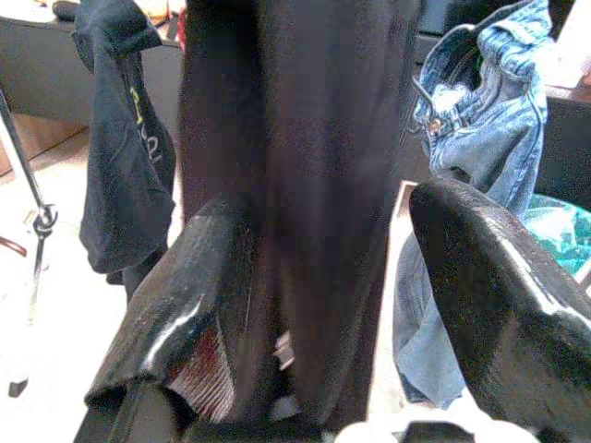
From the spot at 463,100, how far is the spot at 193,186?
[A] 186 mm
[B] 916 mm
[C] 538 mm
[D] 316 mm
Answer: C
I want to know how far the spot at 32,386 is from the camera.
[A] 421 mm
[B] 851 mm
Answer: B
Give the depth of the spot at 193,186 relative to the camera.
[A] 201 mm
[B] 371 mm
[C] 109 mm
[D] 685 mm
Answer: C
I'd like the distance from the camera to the spot at 495,248.
[A] 29 mm
[B] 64 mm
Answer: B
what is distance of the spot at 331,110 to the camera
[A] 83 mm
[B] 39 mm
Answer: A
Distance between the spot at 495,248 and the spot at 331,110 please
[A] 76 mm
[B] 25 mm
[C] 44 mm
Answer: C
